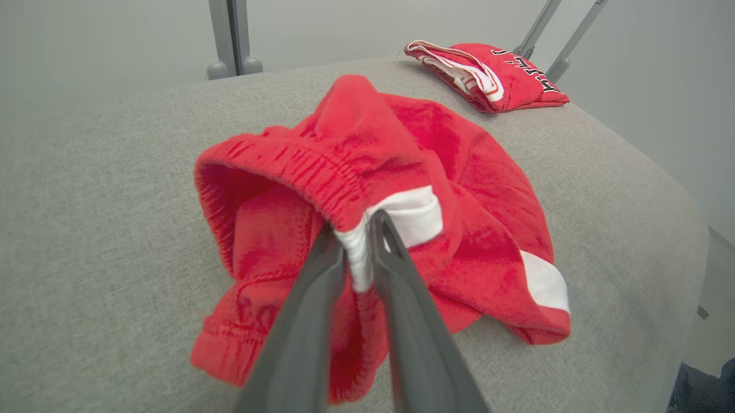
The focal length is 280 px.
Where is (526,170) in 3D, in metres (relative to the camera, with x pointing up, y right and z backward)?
(0.032, 0.172, -0.302)

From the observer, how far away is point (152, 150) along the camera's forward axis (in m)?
0.220

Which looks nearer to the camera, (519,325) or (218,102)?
(519,325)

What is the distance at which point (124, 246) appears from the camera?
0.166 meters

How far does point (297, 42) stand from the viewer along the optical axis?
0.596m

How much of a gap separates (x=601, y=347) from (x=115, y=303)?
1.062 feet

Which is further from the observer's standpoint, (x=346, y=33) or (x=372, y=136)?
(x=346, y=33)

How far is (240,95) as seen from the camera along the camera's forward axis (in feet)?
0.963

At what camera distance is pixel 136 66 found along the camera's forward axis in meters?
0.466

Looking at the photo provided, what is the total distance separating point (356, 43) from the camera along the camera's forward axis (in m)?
0.678

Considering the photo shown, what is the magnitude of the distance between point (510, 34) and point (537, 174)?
3.046 feet

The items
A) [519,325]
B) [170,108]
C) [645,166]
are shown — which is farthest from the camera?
[645,166]

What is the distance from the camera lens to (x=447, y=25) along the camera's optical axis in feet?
2.577

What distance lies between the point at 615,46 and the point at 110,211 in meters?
1.250

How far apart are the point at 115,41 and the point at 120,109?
0.297m

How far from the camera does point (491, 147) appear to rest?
19.3 cm

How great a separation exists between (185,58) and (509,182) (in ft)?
1.916

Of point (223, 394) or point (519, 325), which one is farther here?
point (519, 325)

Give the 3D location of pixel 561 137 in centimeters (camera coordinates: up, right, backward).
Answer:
(8.3, 26.0, -37.1)

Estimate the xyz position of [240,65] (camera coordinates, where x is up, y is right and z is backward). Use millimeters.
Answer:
(277, -261, -570)

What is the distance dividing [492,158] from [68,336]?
0.261 m

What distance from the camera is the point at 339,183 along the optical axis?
3.63 inches

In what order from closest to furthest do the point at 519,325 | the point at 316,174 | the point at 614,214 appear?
the point at 316,174 < the point at 519,325 < the point at 614,214
